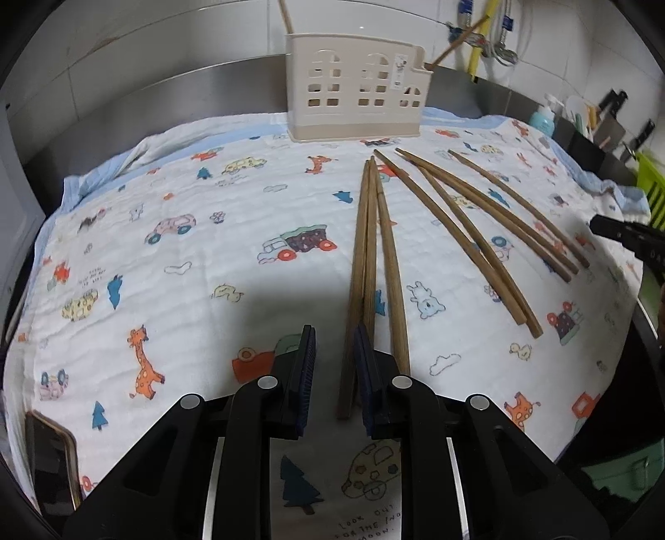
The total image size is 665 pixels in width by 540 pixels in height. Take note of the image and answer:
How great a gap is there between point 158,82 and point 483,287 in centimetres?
44.9

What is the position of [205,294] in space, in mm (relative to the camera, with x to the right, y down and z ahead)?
(-82, 16, 147)

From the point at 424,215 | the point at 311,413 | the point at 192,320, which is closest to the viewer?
the point at 311,413

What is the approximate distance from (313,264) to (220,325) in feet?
0.231

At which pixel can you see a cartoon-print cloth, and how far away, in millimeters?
[166,249], 170 millimeters

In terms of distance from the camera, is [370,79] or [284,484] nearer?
[284,484]

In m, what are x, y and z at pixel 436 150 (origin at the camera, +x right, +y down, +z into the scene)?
(0.137, -0.161, 0.303)

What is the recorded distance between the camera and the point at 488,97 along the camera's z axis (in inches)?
18.02

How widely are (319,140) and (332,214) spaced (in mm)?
151

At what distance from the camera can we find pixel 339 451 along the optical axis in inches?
3.81

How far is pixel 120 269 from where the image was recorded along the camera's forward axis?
15.5 centimetres

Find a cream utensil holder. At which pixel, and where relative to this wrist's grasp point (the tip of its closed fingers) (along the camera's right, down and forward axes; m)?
(353, 100), offset (0.023, -0.240, 0.133)

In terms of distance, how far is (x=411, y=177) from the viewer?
0.247 metres

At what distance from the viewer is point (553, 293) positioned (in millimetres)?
158

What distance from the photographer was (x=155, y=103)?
23.7cm

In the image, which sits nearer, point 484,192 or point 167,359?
point 167,359

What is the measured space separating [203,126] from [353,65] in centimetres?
21.9

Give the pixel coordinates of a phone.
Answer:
(52, 461)

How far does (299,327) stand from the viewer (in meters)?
0.139

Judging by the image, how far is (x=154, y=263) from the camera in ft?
0.529
